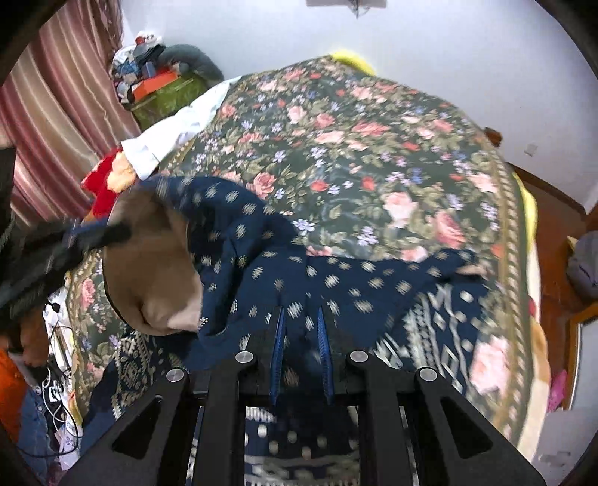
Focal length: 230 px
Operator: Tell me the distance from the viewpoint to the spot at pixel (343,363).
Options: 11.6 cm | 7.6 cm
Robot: 7.6 cm
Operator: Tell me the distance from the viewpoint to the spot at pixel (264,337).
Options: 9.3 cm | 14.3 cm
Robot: 9.3 cm
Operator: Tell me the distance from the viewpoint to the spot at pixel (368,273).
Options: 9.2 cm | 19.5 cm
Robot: 19.5 cm
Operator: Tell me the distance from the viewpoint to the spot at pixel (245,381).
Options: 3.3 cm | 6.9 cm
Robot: 6.9 cm
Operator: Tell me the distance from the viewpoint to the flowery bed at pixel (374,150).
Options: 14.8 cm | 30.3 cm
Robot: 30.3 cm
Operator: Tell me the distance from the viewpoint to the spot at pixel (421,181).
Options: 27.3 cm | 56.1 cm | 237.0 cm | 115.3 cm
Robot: 27.3 cm
